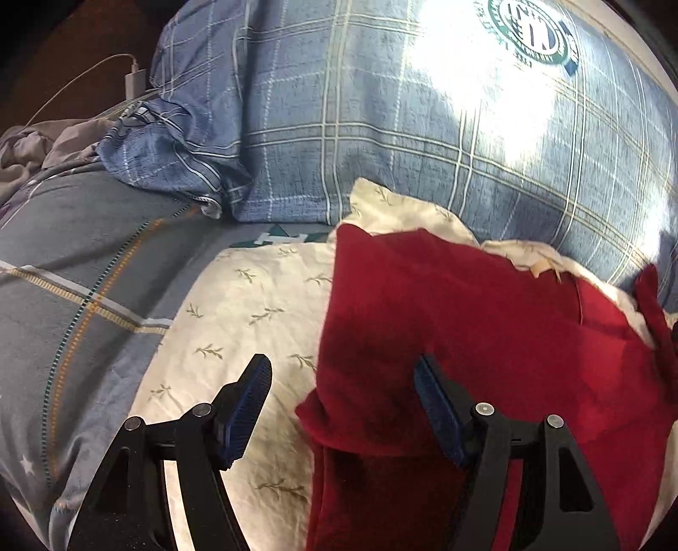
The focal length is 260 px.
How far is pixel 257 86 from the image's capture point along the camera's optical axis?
0.748ft

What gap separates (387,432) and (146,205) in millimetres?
285

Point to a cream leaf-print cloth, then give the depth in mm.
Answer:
(254,322), 174 mm

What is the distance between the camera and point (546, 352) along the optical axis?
0.464 ft

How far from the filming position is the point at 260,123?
24.5 cm

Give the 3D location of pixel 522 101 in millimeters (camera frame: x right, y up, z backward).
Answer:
(196, 202, -176)

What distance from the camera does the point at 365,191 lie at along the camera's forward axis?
0.259 metres

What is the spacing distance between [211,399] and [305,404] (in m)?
0.060

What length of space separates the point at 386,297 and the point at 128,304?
0.715 ft

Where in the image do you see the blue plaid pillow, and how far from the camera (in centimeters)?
[382,127], 22.5 centimeters

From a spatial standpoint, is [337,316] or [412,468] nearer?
[412,468]

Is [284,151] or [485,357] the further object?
[284,151]

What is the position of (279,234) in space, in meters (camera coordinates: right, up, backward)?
(-0.071, 0.060, -0.285)

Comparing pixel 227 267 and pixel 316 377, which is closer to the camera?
pixel 316 377

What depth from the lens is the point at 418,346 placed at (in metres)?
0.141

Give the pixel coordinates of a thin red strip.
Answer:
(655, 314)

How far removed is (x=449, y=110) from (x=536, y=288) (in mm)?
193

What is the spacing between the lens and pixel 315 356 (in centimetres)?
15.5

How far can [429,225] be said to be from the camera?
0.831ft

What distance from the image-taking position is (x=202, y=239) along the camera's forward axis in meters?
0.259
